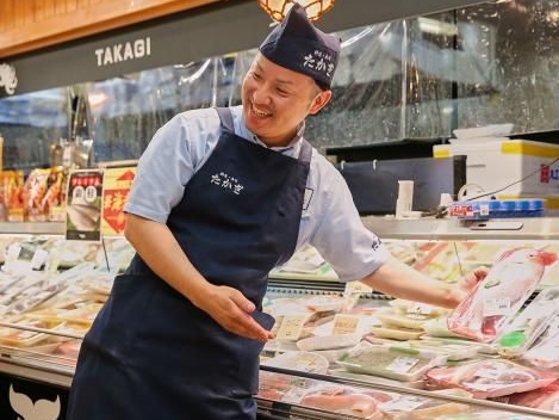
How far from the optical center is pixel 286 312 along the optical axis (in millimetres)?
3146

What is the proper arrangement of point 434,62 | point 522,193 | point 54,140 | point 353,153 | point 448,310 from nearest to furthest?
point 448,310
point 522,193
point 434,62
point 353,153
point 54,140

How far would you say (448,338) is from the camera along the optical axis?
8.91 feet

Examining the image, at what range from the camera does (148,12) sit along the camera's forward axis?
5.10 metres

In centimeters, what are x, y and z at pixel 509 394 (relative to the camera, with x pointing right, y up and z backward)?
(60, -48, -212)

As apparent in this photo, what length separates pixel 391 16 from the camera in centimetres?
398

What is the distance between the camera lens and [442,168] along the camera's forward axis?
13.9ft

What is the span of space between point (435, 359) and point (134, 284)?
0.93 m

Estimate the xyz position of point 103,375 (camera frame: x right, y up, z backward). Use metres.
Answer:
(-0.46, -0.43, -2.15)

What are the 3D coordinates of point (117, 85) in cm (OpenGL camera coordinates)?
(-139, 107, -706)

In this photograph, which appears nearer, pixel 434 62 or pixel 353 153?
pixel 434 62

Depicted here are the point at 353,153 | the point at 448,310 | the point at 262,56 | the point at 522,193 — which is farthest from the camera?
the point at 353,153

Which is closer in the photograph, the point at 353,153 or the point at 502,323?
the point at 502,323

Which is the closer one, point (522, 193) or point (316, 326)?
point (316, 326)

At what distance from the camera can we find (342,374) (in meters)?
2.38

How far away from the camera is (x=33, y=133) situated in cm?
803

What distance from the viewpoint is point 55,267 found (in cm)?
424

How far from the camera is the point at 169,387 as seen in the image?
2.11 m

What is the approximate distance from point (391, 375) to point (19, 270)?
2.66 metres

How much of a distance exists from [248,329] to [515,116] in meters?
3.45

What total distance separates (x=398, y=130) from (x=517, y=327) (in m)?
3.09

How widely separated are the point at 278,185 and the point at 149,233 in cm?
37

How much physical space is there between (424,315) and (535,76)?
2520 millimetres
